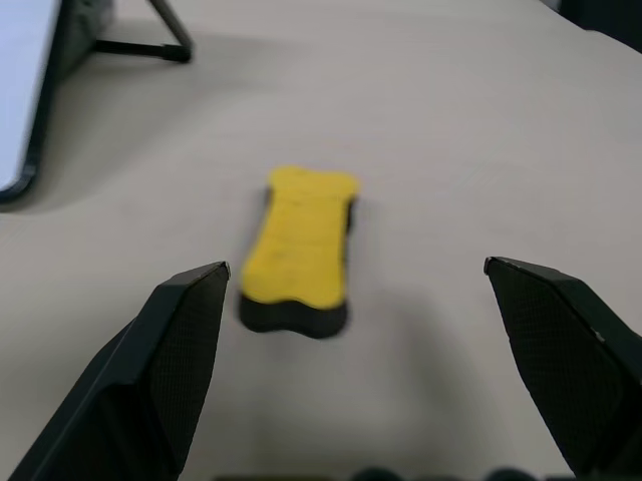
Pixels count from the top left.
From where the camera sits, does the eraser at pixel 299,249 lie nearer than the surface at 77,402? No
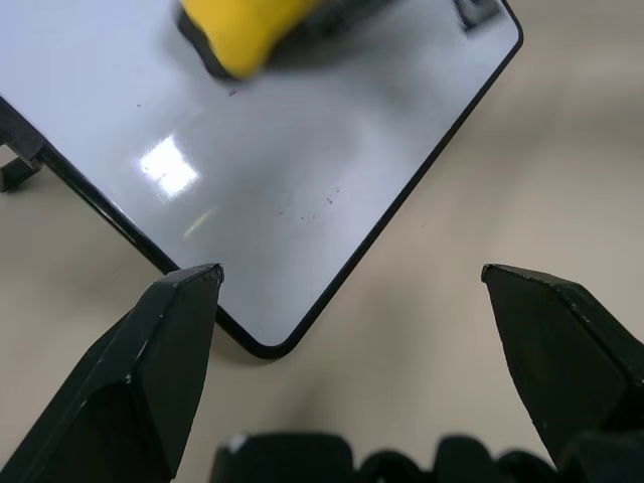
From where the camera sits, does the surface at 292,278 lie nearer than the surface at 185,288? No
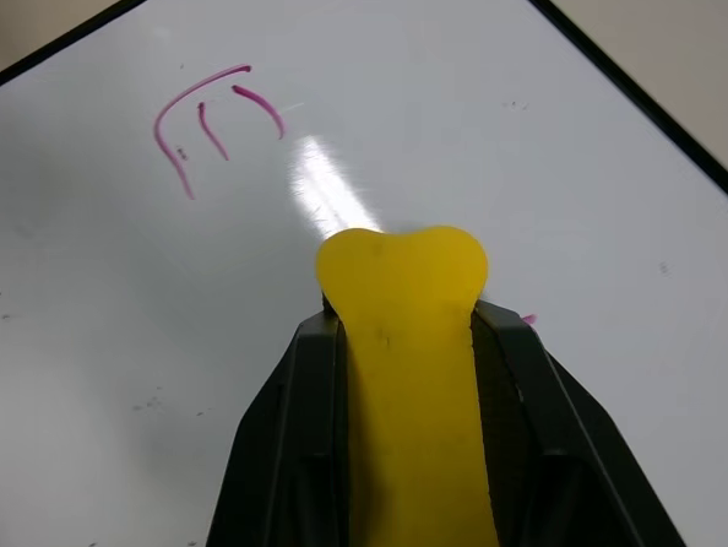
From where the camera sits, does the surface at 77,524 lie nearer than the surface at 365,515? No
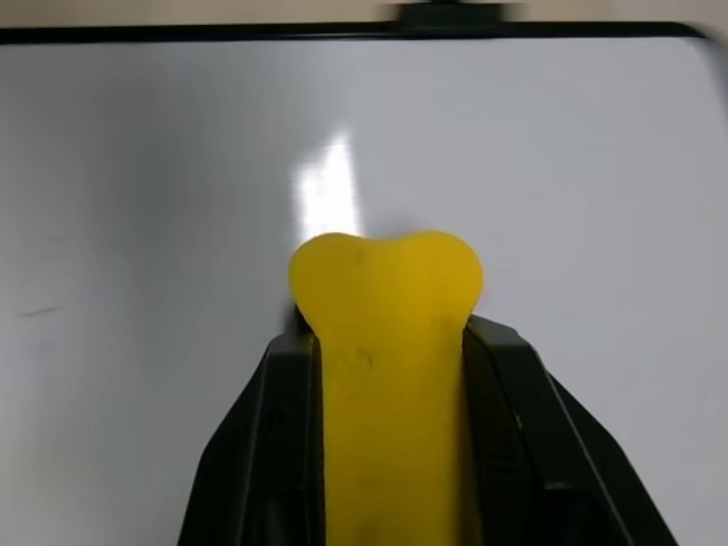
From where the camera sits, does the yellow eraser at pixel 386,375 lie nearer than the surface at 232,181? Yes
